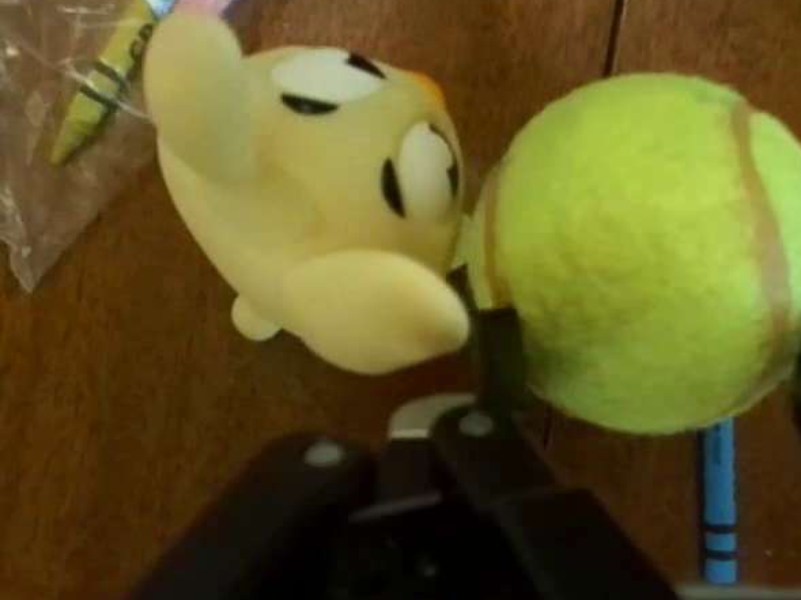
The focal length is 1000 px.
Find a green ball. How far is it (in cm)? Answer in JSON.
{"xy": [661, 246], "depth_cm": 14.7}
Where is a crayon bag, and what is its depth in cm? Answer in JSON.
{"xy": [57, 15], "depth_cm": 24.5}
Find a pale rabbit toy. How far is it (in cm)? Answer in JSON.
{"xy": [314, 177], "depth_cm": 15.9}
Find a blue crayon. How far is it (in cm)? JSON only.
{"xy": [720, 519], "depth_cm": 25.0}
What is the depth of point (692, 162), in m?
0.15
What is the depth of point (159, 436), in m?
0.25
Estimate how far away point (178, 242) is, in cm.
25.2
